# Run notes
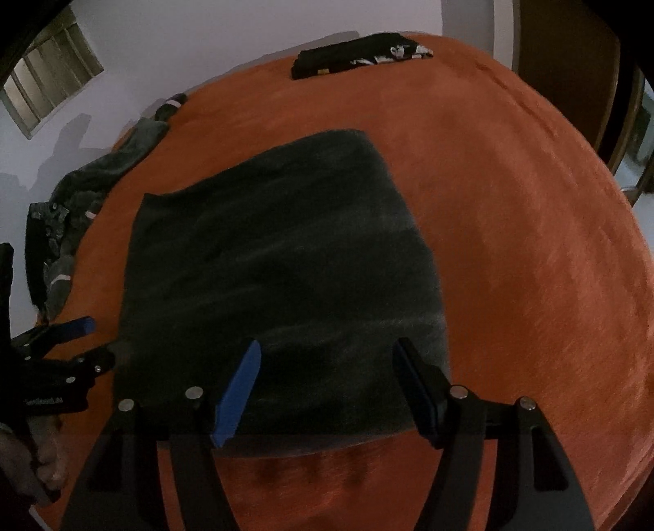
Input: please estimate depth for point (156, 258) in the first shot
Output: 0.240 meters
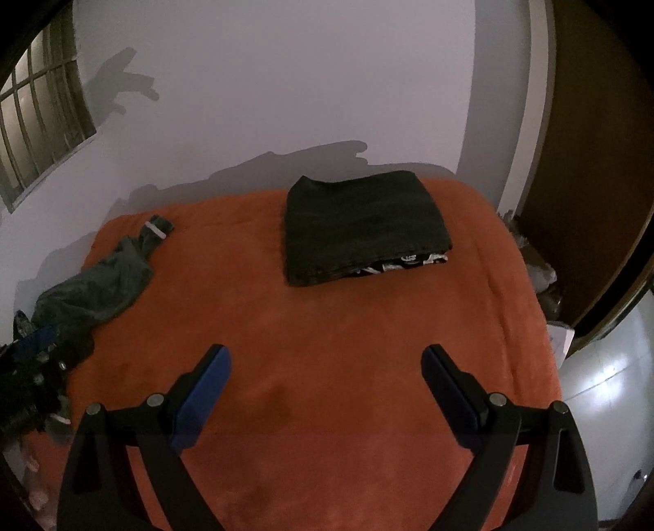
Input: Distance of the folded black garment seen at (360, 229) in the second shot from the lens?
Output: 0.527 meters
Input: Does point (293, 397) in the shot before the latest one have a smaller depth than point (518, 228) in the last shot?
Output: Yes
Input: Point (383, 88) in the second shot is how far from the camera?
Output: 0.639 meters
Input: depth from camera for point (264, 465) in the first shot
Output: 0.148 meters
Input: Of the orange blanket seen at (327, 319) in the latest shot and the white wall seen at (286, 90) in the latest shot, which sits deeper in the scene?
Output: The white wall
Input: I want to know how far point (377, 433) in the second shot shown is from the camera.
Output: 0.318 meters
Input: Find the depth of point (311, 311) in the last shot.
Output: 0.471 meters
